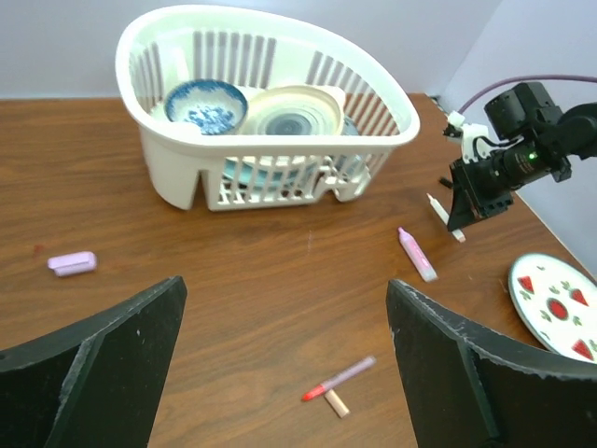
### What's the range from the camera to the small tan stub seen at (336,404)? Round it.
41 centimetres

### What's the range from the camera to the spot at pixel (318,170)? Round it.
52 centimetres

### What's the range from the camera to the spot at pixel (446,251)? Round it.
62 centimetres

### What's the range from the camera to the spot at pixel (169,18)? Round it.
54 centimetres

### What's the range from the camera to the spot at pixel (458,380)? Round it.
8 centimetres

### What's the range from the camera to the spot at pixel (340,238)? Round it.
57 centimetres

